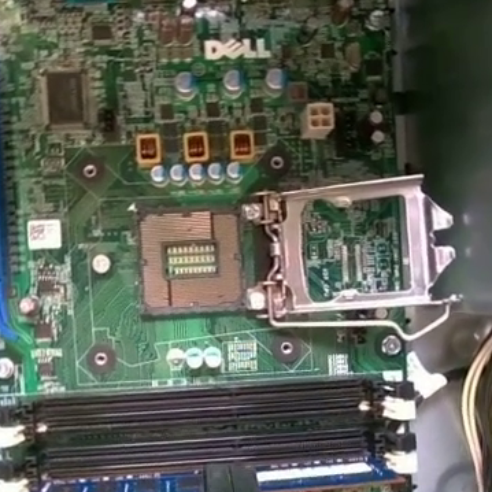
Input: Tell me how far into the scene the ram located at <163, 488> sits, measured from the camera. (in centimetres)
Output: 19.9 centimetres, roughly.
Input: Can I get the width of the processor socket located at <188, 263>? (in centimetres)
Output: I'd estimate 3.9 centimetres.
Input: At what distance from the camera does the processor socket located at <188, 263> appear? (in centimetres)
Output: The processor socket located at <188, 263> sits about 21.8 centimetres away.
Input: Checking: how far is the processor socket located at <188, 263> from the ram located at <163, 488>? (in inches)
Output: Straight line: 3.4 inches.
